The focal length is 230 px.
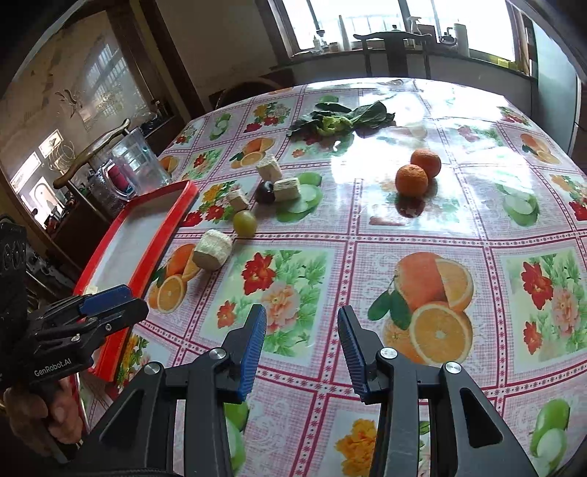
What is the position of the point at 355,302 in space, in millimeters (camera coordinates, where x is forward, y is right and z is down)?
(156, 40, 36)

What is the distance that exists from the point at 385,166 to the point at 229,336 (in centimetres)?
24.6

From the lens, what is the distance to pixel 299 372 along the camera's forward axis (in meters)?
0.13

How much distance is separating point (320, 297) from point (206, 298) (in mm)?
107

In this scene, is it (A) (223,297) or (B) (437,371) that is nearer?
(B) (437,371)

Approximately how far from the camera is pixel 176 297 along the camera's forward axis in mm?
205

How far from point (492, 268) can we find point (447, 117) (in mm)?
276

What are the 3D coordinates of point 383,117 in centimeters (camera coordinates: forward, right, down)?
(28.7, 13.0, -20.9)

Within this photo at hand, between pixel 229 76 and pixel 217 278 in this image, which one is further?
pixel 229 76

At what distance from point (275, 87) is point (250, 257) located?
5.485 feet

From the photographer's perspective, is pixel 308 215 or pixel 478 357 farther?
pixel 308 215

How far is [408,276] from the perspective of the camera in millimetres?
155

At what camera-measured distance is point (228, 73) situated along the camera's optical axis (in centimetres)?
129.2

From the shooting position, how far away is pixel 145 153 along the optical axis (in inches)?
12.80

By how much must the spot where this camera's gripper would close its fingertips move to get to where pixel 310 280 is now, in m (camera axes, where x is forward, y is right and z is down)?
(0.048, 0.007, -0.014)

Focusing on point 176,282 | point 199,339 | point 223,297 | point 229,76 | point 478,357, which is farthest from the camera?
point 229,76

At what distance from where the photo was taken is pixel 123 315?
12.2 cm

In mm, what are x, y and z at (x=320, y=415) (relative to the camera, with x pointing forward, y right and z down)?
(113, 13, 100)

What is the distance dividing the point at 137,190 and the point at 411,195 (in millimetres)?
476

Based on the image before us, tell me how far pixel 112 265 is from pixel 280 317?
1.084ft

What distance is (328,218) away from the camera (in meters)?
0.21

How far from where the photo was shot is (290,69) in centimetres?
121.0

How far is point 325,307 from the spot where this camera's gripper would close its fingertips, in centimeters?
3.6

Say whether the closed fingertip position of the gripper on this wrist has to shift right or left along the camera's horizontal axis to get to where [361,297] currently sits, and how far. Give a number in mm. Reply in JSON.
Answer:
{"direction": "right", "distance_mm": 44}

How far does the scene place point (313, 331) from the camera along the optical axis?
0.15 m

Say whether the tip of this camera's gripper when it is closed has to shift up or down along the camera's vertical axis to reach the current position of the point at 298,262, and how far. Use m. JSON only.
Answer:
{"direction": "up", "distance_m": 0.028}

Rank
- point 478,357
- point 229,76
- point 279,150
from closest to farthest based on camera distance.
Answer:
point 478,357
point 279,150
point 229,76
